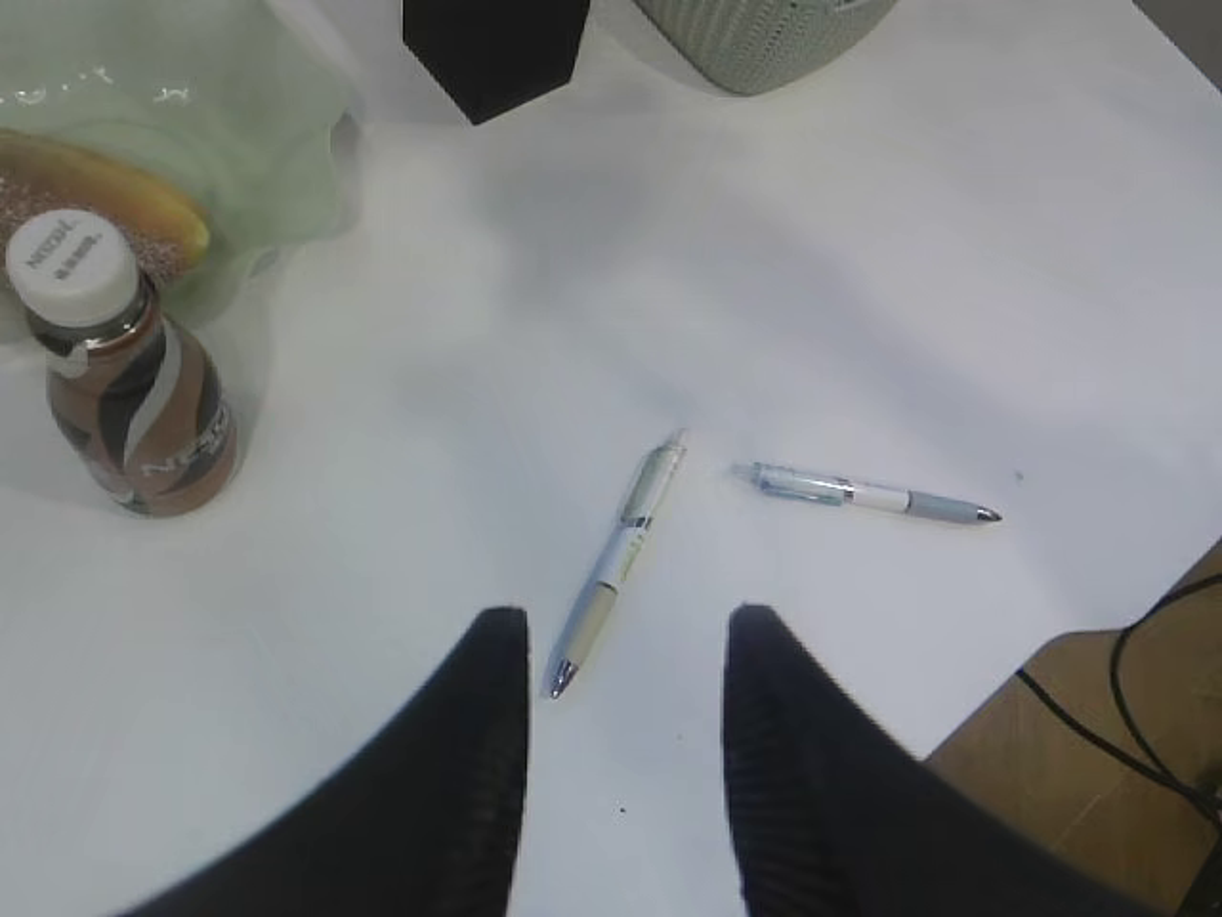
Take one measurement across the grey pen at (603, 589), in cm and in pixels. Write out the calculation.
True size ≈ 14.5 cm
Opposite edges: (554, 699), (674, 434)
Apparent size = √((674 − 554)² + (699 − 434)²) = 291 px
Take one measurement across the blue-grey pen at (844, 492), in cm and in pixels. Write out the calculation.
True size ≈ 14.5 cm
Opposite edges: (736, 473), (1000, 520)
Apparent size = √((1000 − 736)² + (520 − 473)²) = 268 px
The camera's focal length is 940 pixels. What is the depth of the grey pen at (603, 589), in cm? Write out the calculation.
Depth = focal length × true size / apparent size = 940 × 14.5 / 291 = 46.8 cm
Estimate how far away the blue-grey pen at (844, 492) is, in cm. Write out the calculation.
Depth = focal length × true size / apparent size = 940 × 14.5 / 268 = 50.9 cm
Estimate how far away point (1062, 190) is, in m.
0.622
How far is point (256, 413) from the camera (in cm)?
43.8
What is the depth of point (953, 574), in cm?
49.0
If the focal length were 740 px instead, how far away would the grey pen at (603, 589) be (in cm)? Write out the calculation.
Depth = focal length × true size / apparent size = 740 × 14.5 / 291 = 36.9 cm
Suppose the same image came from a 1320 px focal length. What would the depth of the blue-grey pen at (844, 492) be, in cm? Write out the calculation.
Depth = focal length × true size / apparent size = 1320 × 14.5 / 268 = 71.4 cm
